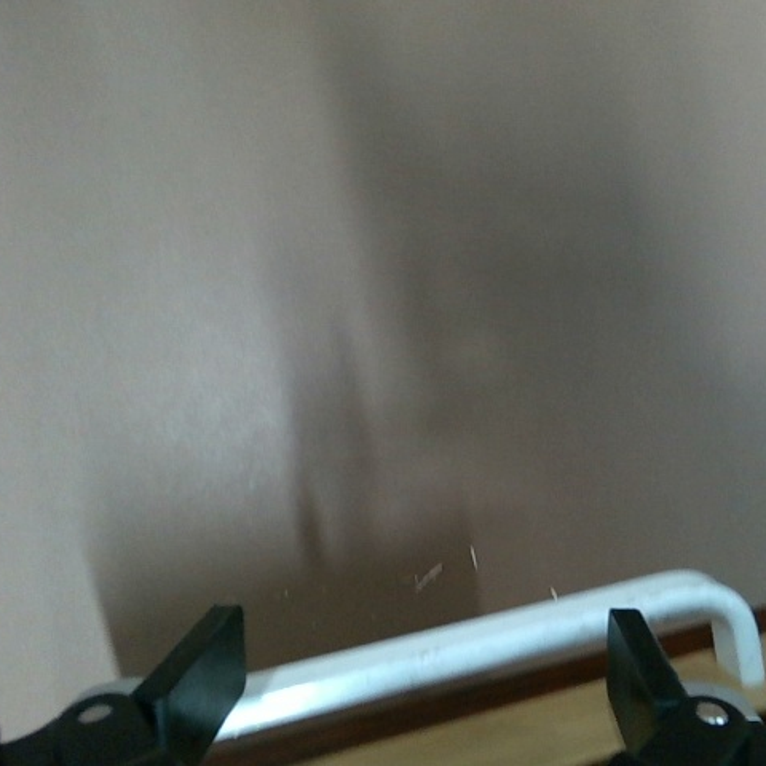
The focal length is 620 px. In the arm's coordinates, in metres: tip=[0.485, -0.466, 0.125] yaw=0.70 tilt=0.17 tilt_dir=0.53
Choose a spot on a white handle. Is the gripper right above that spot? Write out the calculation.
White handle: pixel (492, 645)
Spot straight below the gripper: (397, 487)
Gap right in the picture ≈ 0.018 m
Gap up in the picture ≈ -0.010 m
Picture right, in the arm's axes = (cos(yaw), sin(yaw)) = (cos(0.70), sin(0.70)) = (0.765, 0.644)
Picture up, in the arm's axes = (-sin(yaw), cos(yaw)) = (-0.644, 0.765)
Move = gap right × picture right + gap up × picture up = 0.018 × (0.765, 0.644) + (-0.010) × (-0.644, 0.765) = (0.020, 0.004) m
New position = tip + move = (0.485, -0.466) + (0.020, 0.004) = (0.505, -0.462) m
Distance to move = √(0.020² + 0.004²) = 0.02040 m
Lined up (within 0.02 m)? 0.02040 ≥ 0.02, so no
